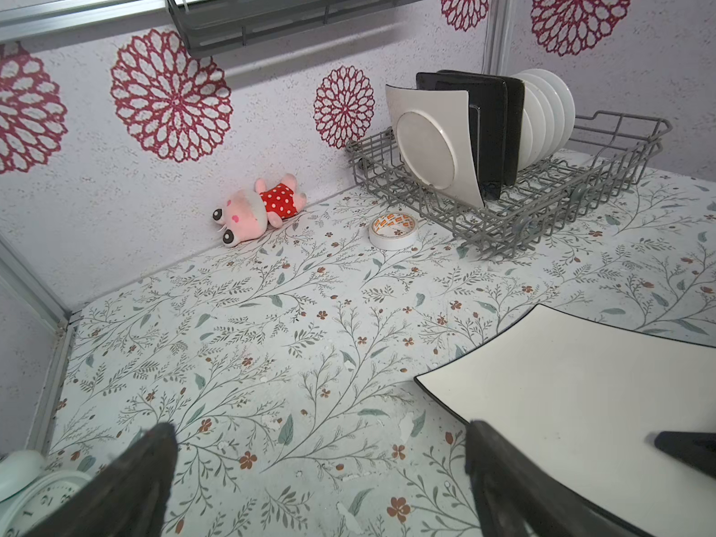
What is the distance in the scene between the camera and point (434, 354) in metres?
0.41

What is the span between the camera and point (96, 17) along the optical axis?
1.353 ft

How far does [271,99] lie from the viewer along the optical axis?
25.11 inches

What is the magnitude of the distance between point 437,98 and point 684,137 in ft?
1.75

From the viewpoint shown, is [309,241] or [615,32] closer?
[309,241]

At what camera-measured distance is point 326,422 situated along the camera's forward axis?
35.3 centimetres

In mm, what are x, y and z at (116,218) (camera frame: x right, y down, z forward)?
(-494, -97, 568)

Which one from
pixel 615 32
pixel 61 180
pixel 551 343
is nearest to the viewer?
pixel 551 343

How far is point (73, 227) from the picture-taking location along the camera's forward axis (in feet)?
1.75

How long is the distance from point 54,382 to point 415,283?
0.60 metres

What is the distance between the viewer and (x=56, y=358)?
48.8 centimetres

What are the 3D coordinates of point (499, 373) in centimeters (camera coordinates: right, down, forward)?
(15.8, 11.3, 36.8)

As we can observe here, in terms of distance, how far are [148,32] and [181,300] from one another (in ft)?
1.44

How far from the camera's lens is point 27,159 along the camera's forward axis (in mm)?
457

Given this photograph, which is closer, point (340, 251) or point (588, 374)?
point (588, 374)

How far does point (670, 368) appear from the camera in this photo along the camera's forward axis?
33.4 cm

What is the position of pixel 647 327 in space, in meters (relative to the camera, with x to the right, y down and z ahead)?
(0.344, 0.066, 0.408)

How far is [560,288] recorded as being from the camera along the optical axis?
46.6cm

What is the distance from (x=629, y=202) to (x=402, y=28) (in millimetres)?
579

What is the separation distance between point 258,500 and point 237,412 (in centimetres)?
10.0

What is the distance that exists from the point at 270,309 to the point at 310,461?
0.24 metres

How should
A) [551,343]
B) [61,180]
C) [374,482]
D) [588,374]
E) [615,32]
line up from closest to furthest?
[374,482]
[588,374]
[551,343]
[61,180]
[615,32]

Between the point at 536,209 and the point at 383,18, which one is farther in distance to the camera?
the point at 383,18
